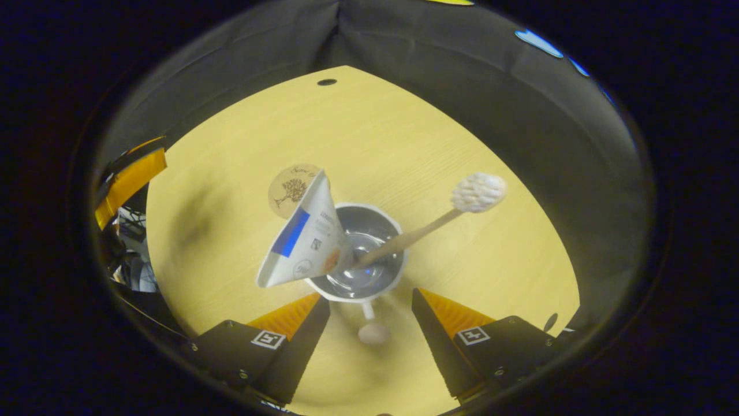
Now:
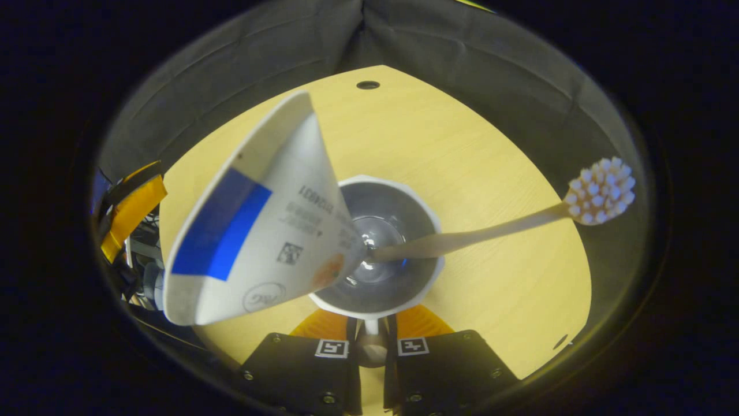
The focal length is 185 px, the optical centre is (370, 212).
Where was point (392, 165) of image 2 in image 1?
[332, 136]
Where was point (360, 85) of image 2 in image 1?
[321, 82]
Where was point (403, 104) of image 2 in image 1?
[352, 94]
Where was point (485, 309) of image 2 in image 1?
[419, 253]
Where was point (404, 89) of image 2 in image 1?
[357, 84]
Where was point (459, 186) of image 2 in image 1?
[387, 149]
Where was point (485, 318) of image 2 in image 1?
[421, 264]
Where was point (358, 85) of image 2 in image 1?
[318, 83]
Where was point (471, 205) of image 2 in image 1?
[397, 162]
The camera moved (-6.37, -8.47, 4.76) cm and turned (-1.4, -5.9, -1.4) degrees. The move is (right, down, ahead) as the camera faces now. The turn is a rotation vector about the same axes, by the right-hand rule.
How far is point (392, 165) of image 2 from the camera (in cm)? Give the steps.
Match in image 1: (332, 136)
Lens distortion: too large to triangulate
Estimated depth ≈ 25.2 cm
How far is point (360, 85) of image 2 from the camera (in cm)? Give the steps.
Match in image 1: (321, 82)
Lens distortion: too large to triangulate
Estimated depth ≈ 33.6 cm
